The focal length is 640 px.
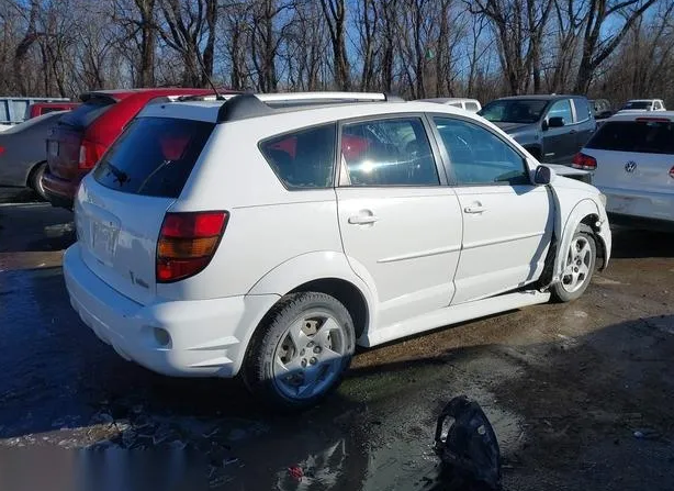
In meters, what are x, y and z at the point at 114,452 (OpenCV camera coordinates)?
(-1.15, 1.07, 3.31)

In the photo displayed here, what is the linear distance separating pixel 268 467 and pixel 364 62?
99.8 ft

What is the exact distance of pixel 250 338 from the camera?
3.44m

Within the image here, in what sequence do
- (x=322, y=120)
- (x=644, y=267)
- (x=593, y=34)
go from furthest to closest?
(x=593, y=34) → (x=644, y=267) → (x=322, y=120)

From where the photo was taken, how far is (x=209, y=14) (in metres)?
27.6

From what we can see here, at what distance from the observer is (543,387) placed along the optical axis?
4.04 metres

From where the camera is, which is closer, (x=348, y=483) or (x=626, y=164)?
(x=348, y=483)

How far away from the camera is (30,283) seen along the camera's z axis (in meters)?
6.07

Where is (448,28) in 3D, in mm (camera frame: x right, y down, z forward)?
(6074, -11851, 35114)

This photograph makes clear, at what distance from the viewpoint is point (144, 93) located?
7.56 meters

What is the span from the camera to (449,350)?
4.57 metres

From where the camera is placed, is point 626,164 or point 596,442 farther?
point 626,164

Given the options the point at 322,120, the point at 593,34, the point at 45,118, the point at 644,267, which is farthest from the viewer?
the point at 593,34

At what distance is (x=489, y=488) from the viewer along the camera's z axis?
2986 mm

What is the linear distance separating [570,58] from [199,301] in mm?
35676

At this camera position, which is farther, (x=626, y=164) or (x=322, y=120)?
(x=626, y=164)

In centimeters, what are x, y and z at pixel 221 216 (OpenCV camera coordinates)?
(-58, -14, 323)

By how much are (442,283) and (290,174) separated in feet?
4.50

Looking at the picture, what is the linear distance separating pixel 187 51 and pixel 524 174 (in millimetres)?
24431

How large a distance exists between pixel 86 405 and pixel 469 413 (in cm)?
220

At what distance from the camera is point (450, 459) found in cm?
310

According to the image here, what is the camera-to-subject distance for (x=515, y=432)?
3.52m

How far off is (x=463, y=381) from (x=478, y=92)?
37237 mm
